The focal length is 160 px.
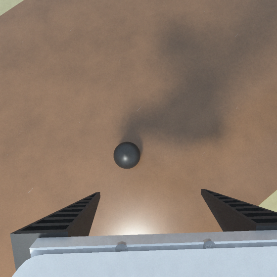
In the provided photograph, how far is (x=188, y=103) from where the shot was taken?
0.229 m

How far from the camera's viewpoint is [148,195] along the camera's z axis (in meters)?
0.207

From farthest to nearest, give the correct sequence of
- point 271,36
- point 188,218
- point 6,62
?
point 6,62 > point 271,36 > point 188,218

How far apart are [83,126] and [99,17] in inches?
8.02

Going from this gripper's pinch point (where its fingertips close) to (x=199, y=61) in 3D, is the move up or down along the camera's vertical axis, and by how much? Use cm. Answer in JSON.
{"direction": "up", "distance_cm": 16.4}

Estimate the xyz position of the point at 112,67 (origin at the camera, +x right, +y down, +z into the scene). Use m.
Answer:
(-0.043, -0.115, 0.253)

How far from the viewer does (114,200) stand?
0.210m

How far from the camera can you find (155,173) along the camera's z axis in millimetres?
213

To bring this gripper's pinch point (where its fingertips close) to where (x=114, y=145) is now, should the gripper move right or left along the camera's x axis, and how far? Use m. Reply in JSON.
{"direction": "left", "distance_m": 0.045}

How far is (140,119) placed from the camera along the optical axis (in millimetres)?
231

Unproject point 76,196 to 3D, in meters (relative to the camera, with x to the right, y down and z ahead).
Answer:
(-0.085, 0.081, 0.215)

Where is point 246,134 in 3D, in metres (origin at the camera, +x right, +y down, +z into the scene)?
(0.149, -0.006, 0.213)

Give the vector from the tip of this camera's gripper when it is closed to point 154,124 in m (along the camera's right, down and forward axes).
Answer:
(0.014, -0.063, 0.104)

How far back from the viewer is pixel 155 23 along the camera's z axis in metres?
0.264

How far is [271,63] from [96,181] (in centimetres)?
31.0

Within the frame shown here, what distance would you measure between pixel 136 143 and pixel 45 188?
0.472ft

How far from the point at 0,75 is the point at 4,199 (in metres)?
0.207

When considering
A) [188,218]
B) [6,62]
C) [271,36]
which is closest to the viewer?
[188,218]

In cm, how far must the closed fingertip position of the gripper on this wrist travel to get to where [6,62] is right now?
33.6

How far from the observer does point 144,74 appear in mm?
246

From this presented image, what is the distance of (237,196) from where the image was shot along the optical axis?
0.198 m

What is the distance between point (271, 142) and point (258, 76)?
0.326 feet

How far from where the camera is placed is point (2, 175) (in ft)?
0.756

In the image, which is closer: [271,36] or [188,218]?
[188,218]

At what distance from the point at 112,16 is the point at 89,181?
284 mm

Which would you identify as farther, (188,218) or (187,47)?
(187,47)
